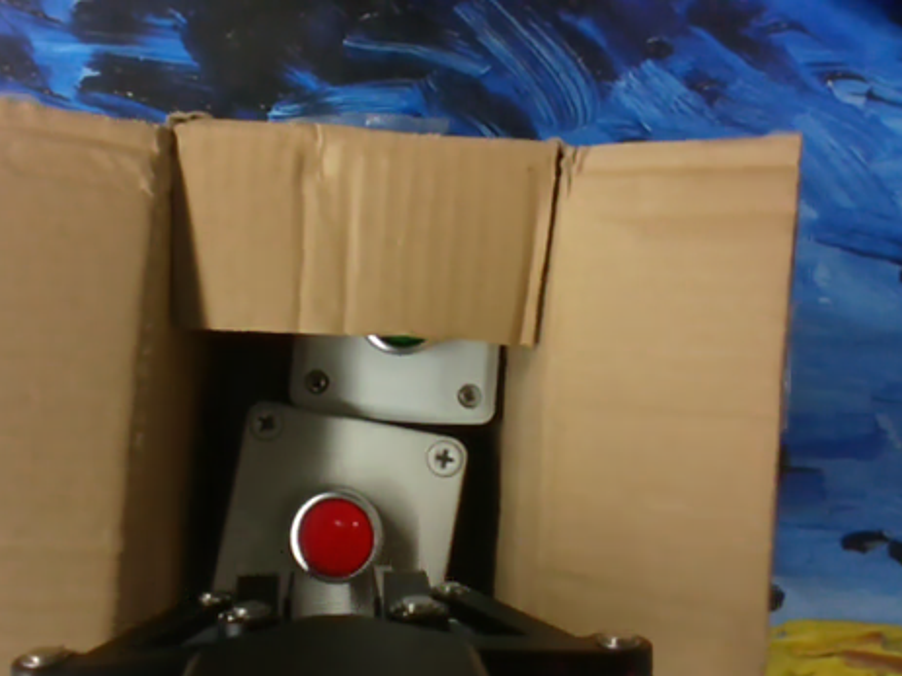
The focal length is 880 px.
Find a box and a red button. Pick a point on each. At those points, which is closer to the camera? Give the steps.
Box: pixel (133, 234), depth ≈ 23.0 cm
Red button: pixel (336, 538), depth ≈ 27.0 cm
Compare the depths: 23.0 < 27.0
Closer to the camera: box
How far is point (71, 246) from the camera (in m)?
0.225
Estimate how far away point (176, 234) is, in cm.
24.4
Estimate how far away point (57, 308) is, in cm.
22.4
